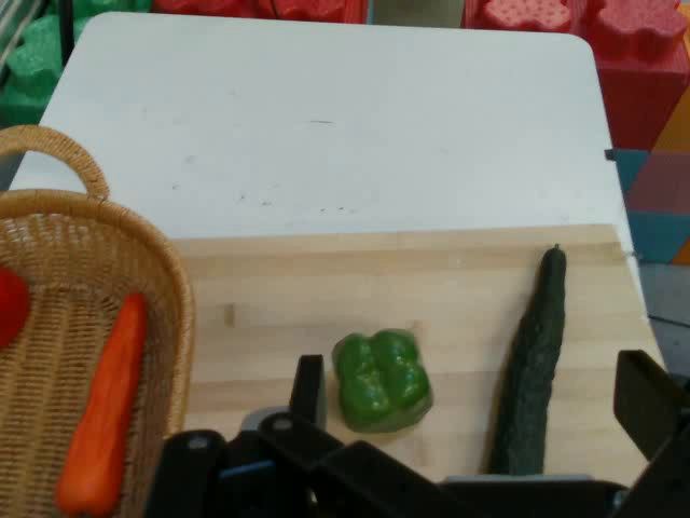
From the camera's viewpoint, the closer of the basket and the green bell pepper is the green bell pepper.
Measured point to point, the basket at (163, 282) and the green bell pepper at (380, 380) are 18.5 cm apart.
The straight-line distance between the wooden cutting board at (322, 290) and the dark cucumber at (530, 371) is 17.3 cm.
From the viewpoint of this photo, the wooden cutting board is 53.4 cm away.
